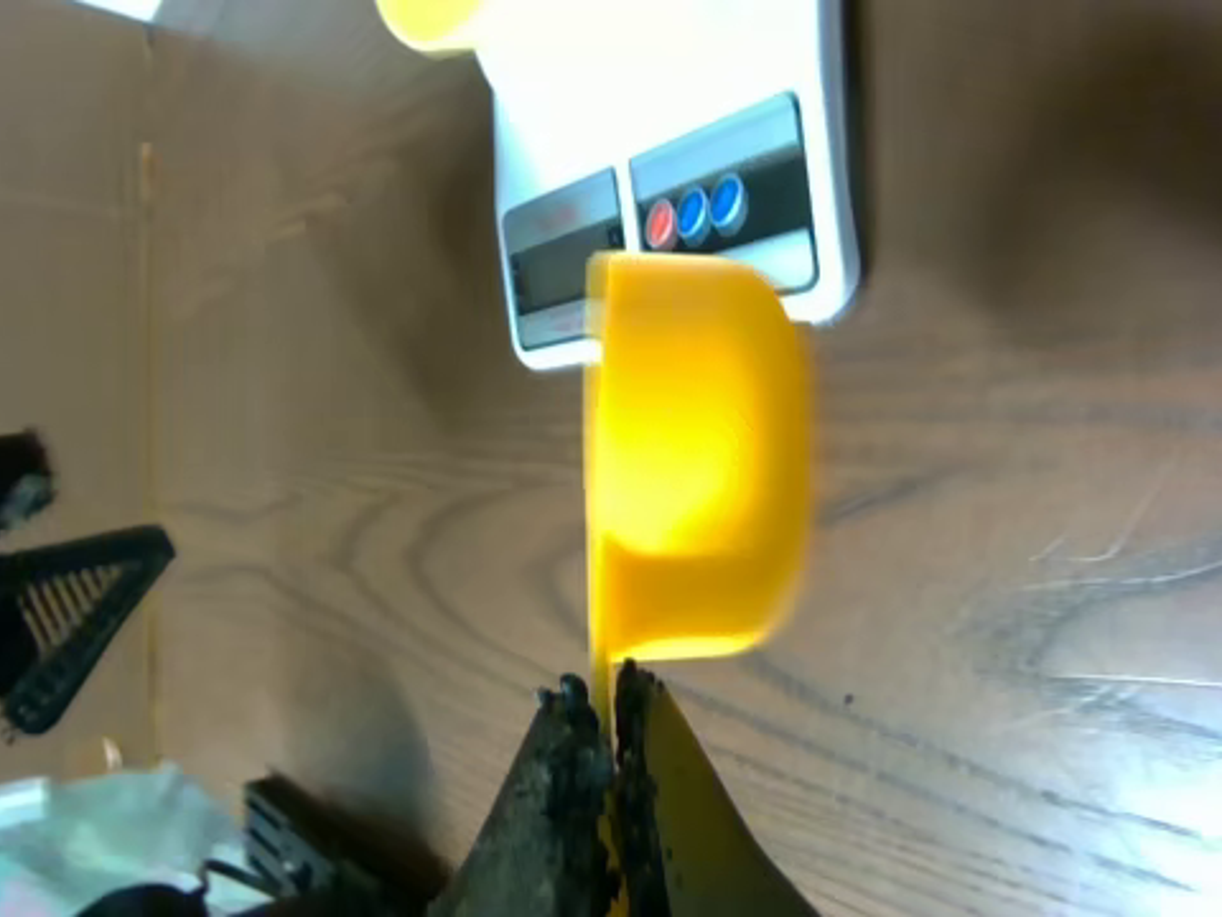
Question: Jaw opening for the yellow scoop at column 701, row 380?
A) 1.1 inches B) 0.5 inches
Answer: A

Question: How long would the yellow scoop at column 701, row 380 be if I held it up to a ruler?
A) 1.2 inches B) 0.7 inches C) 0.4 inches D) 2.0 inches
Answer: D

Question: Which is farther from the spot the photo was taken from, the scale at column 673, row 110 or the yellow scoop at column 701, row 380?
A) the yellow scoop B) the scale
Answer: B

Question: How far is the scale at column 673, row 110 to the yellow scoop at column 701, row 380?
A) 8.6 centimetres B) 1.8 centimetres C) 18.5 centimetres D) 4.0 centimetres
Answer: C

